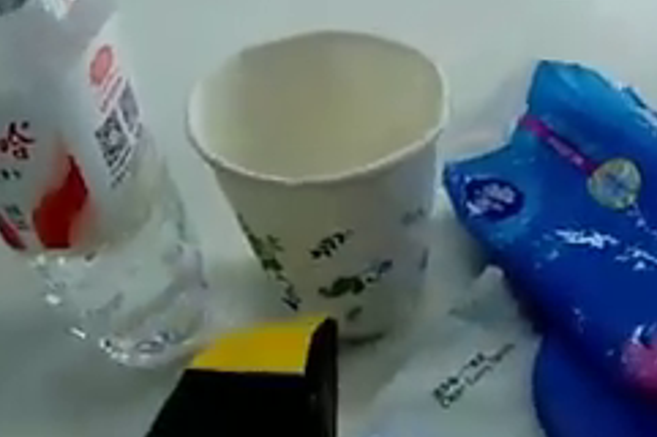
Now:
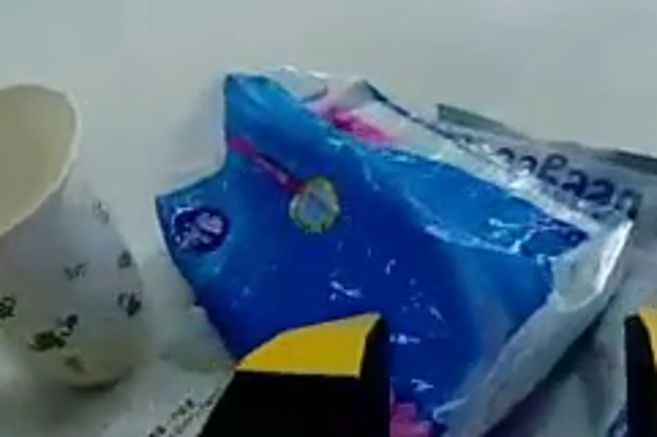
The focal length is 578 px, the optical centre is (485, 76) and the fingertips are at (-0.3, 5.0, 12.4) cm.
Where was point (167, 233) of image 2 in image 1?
[457, 198]
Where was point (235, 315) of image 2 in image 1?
[539, 278]
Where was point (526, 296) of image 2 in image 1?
out of view
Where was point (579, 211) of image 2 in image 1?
out of view
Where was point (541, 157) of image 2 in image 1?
out of view
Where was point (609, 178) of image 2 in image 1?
out of view
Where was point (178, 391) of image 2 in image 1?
[469, 346]
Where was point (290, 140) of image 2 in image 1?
[597, 124]
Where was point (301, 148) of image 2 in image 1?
[607, 133]
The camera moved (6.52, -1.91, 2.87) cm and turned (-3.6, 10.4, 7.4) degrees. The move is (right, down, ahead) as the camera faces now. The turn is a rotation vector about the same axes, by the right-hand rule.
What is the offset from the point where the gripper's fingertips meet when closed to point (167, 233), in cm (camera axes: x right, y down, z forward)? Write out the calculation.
Match in image 1: (457, 198)
Lens distortion: too large to triangulate
Estimated depth ≈ 16.8 cm
Right of the camera ≈ -10.7 cm
Down from the camera ≈ 5.3 cm
Offset = (right, down, depth) - fingertips = (-10.7, 5.3, 16.8) - (-0.3, 5.0, 12.4) = (-10.4, 0.3, 4.4) cm
Is that point where the fingertips would close? no
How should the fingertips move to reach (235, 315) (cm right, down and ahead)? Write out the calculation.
Match in image 1: (539, 278)
Lens distortion: too large to triangulate
Estimated depth ≈ 14.6 cm
Right of the camera ≈ -7.2 cm
Down from the camera ≈ 6.9 cm
Offset = (right, down, depth) - fingertips = (-7.2, 6.9, 14.6) - (-0.3, 5.0, 12.4) = (-6.9, 1.9, 2.2) cm
Is that point where the fingertips would close? no
